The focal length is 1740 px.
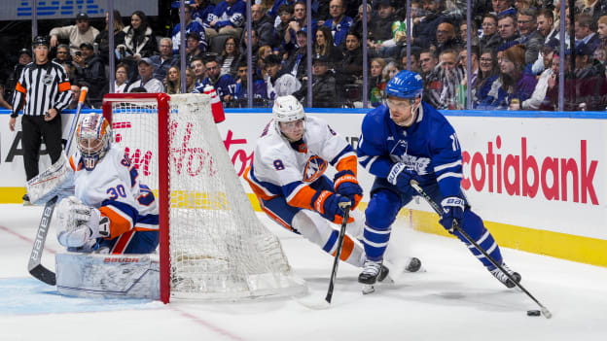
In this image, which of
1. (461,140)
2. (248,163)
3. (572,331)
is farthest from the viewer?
(248,163)

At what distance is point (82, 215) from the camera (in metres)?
7.02

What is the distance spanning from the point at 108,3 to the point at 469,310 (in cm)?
867

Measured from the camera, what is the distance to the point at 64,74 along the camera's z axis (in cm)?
1484

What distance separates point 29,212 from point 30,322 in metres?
7.44

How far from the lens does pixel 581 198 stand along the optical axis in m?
9.08

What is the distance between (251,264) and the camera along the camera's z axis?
746cm

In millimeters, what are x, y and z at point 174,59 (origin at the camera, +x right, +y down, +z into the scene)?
(-1097, -944, 14824)

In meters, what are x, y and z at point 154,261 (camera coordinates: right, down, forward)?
(-0.62, 0.38, 7.23)

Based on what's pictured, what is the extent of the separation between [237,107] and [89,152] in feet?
23.5

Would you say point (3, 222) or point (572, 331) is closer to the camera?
point (572, 331)

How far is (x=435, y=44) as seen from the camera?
39.0ft

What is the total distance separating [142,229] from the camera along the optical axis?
779cm

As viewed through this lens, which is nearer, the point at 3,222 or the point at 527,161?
the point at 527,161

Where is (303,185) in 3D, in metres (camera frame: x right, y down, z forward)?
(0.00, 0.06, 7.74)

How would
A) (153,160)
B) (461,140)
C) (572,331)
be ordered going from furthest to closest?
1. (461,140)
2. (153,160)
3. (572,331)

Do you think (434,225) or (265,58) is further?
(265,58)

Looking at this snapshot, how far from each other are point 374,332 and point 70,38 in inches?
375

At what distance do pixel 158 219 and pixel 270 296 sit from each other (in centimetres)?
79

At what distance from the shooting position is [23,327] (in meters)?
6.43

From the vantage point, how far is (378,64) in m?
12.9

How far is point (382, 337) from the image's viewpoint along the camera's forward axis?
612 cm

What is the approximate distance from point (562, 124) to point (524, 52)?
3.90ft
